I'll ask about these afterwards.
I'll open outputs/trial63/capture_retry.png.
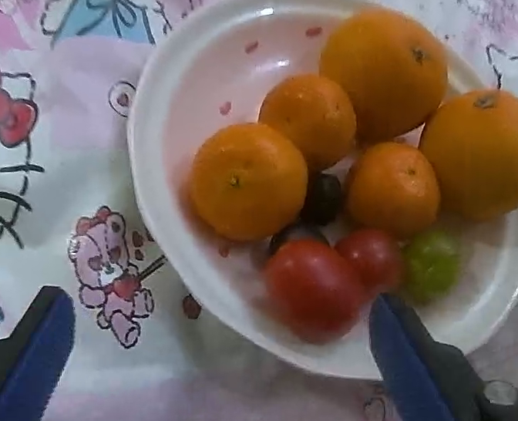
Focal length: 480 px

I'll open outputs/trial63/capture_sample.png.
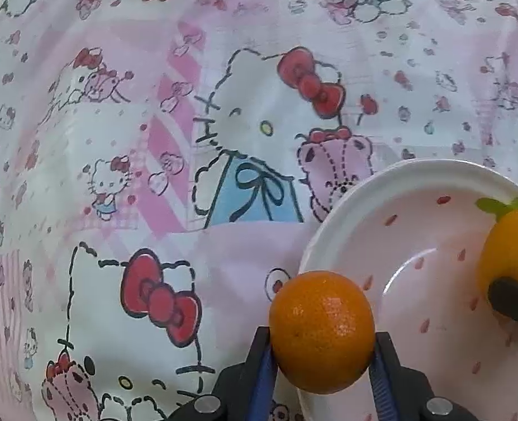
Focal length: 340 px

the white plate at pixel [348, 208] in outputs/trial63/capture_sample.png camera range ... 6.6 in
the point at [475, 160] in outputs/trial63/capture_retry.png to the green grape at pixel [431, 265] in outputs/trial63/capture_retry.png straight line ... 1.9 in
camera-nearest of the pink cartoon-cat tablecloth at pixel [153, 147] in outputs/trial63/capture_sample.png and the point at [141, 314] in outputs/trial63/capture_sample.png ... the point at [141, 314] in outputs/trial63/capture_sample.png
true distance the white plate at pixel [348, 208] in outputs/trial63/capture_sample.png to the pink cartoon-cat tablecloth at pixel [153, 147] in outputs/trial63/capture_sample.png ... 4.4 in
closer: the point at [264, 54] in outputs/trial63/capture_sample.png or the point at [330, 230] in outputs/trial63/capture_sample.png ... the point at [330, 230] in outputs/trial63/capture_sample.png
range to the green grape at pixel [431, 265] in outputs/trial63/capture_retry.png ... 7.4 in
